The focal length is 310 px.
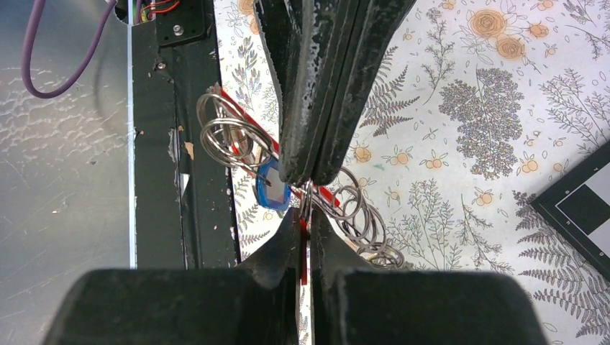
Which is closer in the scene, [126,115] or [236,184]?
[236,184]

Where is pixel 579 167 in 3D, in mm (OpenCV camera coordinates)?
(263, -8, 298)

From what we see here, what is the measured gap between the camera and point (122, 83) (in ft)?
1.38

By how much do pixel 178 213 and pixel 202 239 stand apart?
0.04m

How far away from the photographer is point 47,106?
1.417 ft

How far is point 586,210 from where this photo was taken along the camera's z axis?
287 mm

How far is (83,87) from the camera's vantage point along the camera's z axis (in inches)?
16.95

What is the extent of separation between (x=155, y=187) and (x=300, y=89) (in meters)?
0.35

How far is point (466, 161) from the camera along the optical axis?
1.095 ft

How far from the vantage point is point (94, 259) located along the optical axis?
366 millimetres

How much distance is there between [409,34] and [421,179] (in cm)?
18.3

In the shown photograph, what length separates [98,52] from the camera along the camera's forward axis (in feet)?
1.45

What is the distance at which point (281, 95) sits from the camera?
0.339 ft

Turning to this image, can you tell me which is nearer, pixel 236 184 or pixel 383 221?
pixel 383 221

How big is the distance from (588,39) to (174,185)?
50.3cm

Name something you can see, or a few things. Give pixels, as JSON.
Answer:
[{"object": "keyring", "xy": [303, 267]}, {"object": "blue-tagged key", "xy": [272, 185]}]

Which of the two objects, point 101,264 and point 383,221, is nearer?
point 383,221

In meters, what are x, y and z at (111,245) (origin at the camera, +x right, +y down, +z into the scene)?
(-0.234, 0.083, 0.367)
